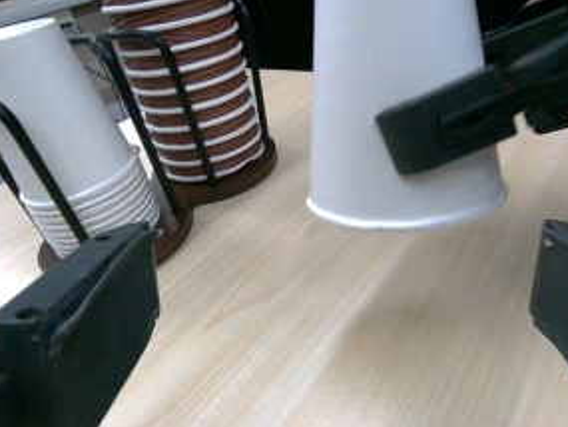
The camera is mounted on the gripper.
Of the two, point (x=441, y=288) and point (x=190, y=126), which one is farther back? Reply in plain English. point (x=190, y=126)
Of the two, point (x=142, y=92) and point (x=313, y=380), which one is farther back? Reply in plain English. point (x=142, y=92)
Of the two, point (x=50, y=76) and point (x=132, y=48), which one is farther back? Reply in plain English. point (x=132, y=48)
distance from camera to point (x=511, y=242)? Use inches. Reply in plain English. It's 9.5 inches away.
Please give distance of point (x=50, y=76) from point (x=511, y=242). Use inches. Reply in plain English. 10.6 inches
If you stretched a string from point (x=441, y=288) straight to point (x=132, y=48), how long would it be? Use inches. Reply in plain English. Somewhere around 9.7 inches.
